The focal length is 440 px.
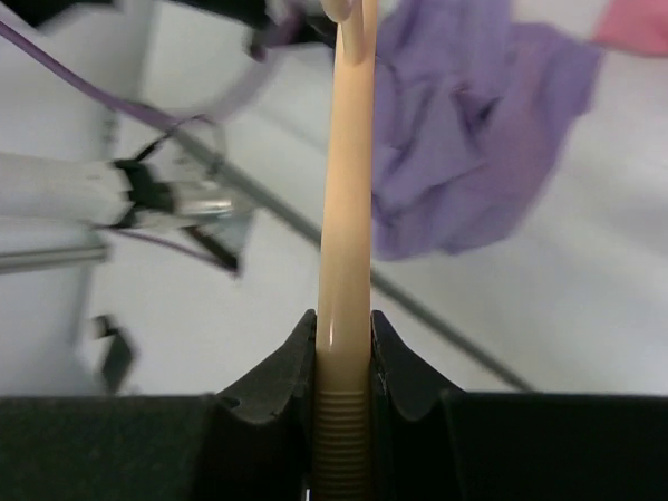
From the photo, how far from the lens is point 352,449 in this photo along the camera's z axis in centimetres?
9.4

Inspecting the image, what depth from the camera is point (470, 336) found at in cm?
45.8

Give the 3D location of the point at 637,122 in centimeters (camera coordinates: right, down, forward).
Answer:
(24.7, -10.5, 34.7)

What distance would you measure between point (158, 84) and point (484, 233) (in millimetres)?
608

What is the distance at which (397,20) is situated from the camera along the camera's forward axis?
1.429 feet

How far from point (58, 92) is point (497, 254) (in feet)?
2.602

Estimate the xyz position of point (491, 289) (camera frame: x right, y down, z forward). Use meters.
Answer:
(0.159, 0.039, 0.438)

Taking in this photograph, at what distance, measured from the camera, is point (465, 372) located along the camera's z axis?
18.05 inches

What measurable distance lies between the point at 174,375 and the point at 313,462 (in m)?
0.792

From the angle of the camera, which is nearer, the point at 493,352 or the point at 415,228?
the point at 415,228

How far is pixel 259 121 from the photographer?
60.7 cm

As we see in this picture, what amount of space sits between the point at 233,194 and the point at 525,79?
429 millimetres

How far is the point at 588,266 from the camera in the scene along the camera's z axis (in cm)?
38.1

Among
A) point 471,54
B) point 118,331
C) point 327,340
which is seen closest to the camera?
point 327,340

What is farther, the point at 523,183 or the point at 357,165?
the point at 523,183

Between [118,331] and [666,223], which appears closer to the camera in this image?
[666,223]

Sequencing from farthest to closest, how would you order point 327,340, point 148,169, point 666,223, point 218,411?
point 148,169 → point 666,223 → point 327,340 → point 218,411

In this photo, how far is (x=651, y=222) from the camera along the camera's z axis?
1.145 ft

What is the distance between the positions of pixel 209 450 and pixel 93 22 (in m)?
0.927

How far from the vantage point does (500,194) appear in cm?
37.8

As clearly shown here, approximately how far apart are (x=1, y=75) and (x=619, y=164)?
2.875 feet

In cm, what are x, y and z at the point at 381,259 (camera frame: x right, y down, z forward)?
(5.5, 1.0, 50.3)

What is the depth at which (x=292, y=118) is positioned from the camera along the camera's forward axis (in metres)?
0.571
